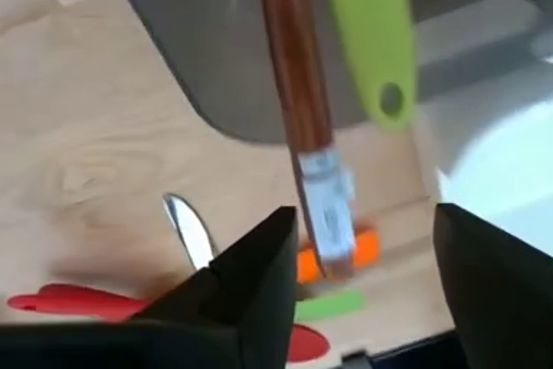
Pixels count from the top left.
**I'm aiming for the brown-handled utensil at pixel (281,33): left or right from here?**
Left, no doubt.

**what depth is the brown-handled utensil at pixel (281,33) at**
10.7 cm.

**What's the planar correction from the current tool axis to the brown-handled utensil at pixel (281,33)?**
It's 1.9 cm left and 4.1 cm up.

